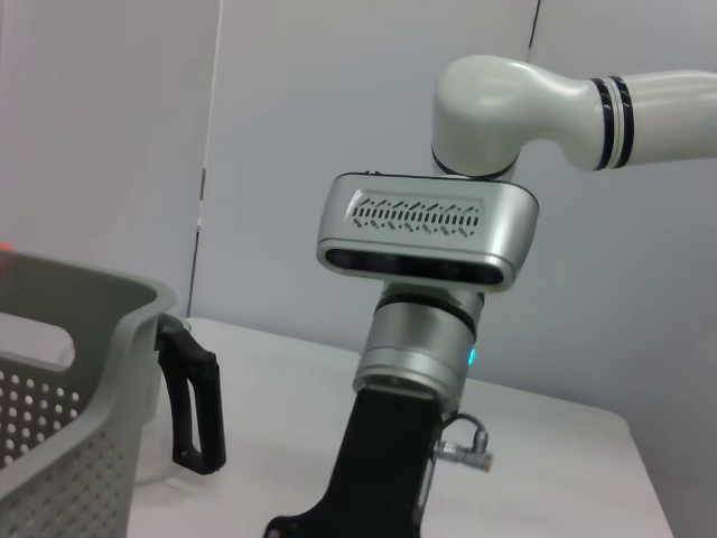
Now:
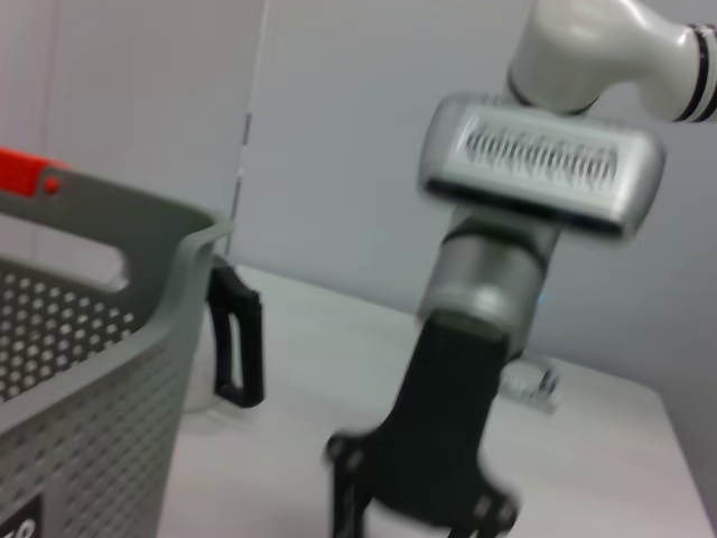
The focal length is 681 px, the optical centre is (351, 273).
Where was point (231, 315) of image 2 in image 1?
[187, 380]
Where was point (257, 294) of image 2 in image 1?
[213, 356]
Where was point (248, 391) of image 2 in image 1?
[206, 458]
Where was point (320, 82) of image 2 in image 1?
[272, 135]
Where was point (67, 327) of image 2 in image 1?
[15, 411]
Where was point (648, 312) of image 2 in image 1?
[606, 341]
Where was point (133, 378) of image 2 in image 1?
[73, 468]
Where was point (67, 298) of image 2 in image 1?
[14, 381]
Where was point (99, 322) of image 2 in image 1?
[45, 403]
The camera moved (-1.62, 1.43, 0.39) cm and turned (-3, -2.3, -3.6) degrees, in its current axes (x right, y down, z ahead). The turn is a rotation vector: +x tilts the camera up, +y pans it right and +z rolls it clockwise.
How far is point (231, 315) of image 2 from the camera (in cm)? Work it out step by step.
Same point in image 1: (187, 380)
Lens distortion: small
Corrected for the turn = (187, 380) rotated by (3, 2.3, 3.6) degrees = (211, 333)
Shift in x = 211 - 231 = -20 px
Pixels from centre = 211 - 351 = -140 px
Depth = (focal length × move right - pixels from centre × move ahead) / shift = (681 × (-1.62) - (-140) × 0.39) / (-20) = (-1103.22 - (-54.6)) / (-20) = -1048.62 / (-20) = 52.4 cm
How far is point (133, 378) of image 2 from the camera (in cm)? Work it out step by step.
Same point in image 1: (73, 468)
Lens distortion: small
Corrected for the turn = (73, 468) rotated by (3, 2.3, 3.6) degrees = (97, 411)
Shift in x = 97 - 133 = -36 px
Pixels from centre = 97 - 351 = -254 px
Depth = (focal length × move right - pixels from centre × move ahead) / shift = (681 × (-1.62) - (-254) × 0.39) / (-36) = (-1103.22 - (-99.06)) / (-36) = -1004.16 / (-36) = 27.9 cm
